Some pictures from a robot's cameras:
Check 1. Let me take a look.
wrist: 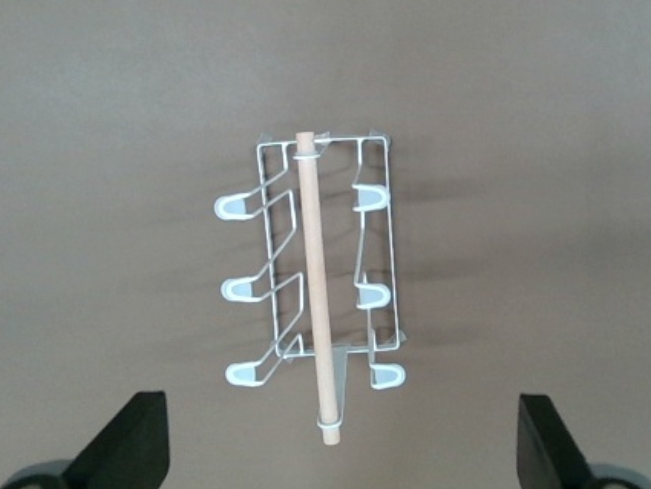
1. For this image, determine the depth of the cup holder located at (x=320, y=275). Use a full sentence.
The scene depth at the cup holder located at (x=320, y=275) is 45.4cm.
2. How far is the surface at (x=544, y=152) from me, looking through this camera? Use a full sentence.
Along the camera's viewing axis, the surface at (x=544, y=152) is 59.0cm out.
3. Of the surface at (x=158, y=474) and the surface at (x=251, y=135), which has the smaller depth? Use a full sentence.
Between the surface at (x=158, y=474) and the surface at (x=251, y=135), the lens is nearest to the surface at (x=158, y=474).
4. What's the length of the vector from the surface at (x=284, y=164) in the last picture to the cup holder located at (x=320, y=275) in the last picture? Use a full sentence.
The distance of the surface at (x=284, y=164) in the last picture from the cup holder located at (x=320, y=275) in the last picture is about 19.1cm.
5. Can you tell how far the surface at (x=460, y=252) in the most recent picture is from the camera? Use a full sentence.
The z-distance from the camera to the surface at (x=460, y=252) in the most recent picture is 62.0cm.
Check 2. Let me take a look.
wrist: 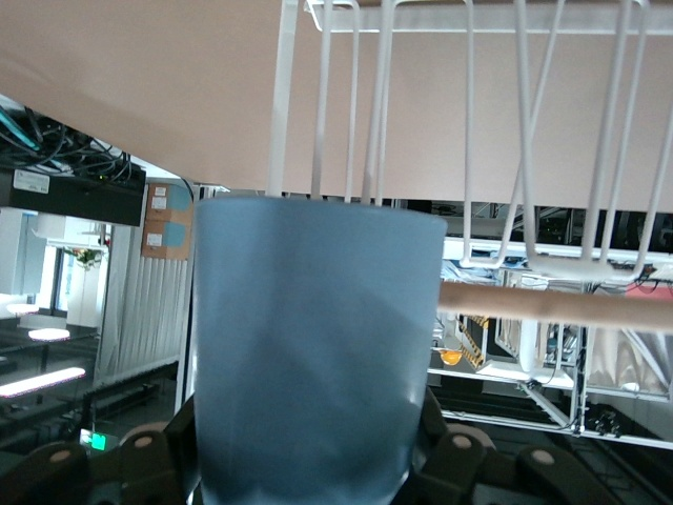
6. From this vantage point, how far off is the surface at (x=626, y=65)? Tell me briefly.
From the lens, the surface at (x=626, y=65) is about 28.5cm away.
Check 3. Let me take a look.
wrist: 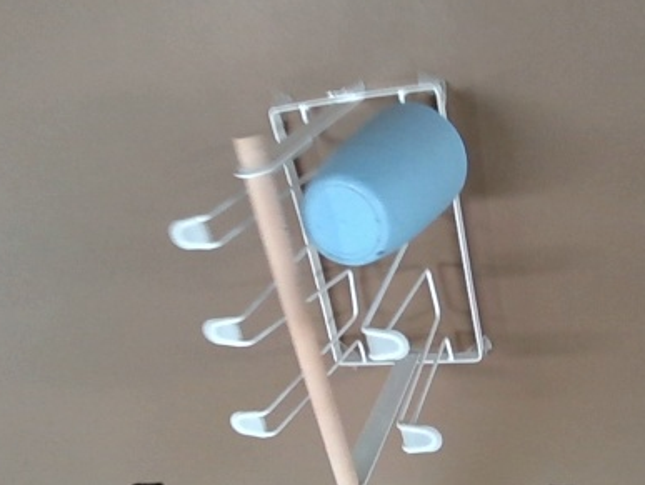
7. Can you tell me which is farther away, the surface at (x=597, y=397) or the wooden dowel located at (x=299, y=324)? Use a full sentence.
Looking at the surface at (x=597, y=397) and the wooden dowel located at (x=299, y=324), the one further back is the surface at (x=597, y=397).
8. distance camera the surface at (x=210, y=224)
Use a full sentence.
In this image, the depth of the surface at (x=210, y=224) is roughly 57.1cm.
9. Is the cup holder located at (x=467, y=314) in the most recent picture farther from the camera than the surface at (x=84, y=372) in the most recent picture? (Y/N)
N
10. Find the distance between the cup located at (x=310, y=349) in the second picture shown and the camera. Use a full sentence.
Relative to the camera, the cup located at (x=310, y=349) in the second picture shown sits at a depth of 9.2cm.
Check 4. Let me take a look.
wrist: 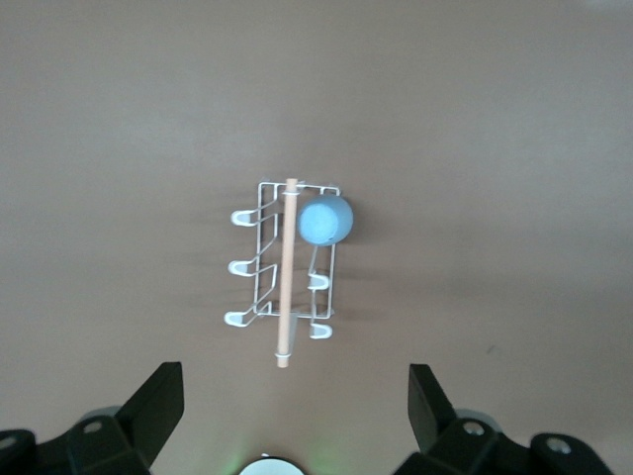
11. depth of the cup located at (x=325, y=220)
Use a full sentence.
Relative to the camera, the cup located at (x=325, y=220) sits at a depth of 48.8cm.
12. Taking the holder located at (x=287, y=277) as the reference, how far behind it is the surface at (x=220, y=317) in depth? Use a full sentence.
The additional distance from the camera to the surface at (x=220, y=317), beyond the holder located at (x=287, y=277), is 19.5cm.
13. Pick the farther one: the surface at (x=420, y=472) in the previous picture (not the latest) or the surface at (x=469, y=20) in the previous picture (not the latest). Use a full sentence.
Depth comparison of the surface at (x=420, y=472) in the previous picture (not the latest) and the surface at (x=469, y=20) in the previous picture (not the latest): the farther is the surface at (x=420, y=472) in the previous picture (not the latest).
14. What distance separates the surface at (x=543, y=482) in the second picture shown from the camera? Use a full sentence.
Looking through the camera, the surface at (x=543, y=482) in the second picture shown is about 9.6cm away.
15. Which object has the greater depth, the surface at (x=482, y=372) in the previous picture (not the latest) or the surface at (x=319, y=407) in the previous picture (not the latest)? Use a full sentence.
Between the surface at (x=482, y=372) in the previous picture (not the latest) and the surface at (x=319, y=407) in the previous picture (not the latest), the one lying at greater depth is the surface at (x=482, y=372) in the previous picture (not the latest).
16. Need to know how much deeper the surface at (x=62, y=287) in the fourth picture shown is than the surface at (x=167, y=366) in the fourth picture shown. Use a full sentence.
The depth of the surface at (x=62, y=287) in the fourth picture shown exceeds that of the surface at (x=167, y=366) in the fourth picture shown by 53.4cm.
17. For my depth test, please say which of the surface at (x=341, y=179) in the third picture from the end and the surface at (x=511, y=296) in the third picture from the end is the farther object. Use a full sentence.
Checking the surface at (x=341, y=179) in the third picture from the end against the surface at (x=511, y=296) in the third picture from the end, the farther from the camera turns out to be the surface at (x=341, y=179) in the third picture from the end.
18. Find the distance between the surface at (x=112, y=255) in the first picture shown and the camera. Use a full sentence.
The distance between the lens and the surface at (x=112, y=255) in the first picture shown is 64.7cm.
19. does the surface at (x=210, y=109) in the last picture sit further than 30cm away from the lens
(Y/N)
Y
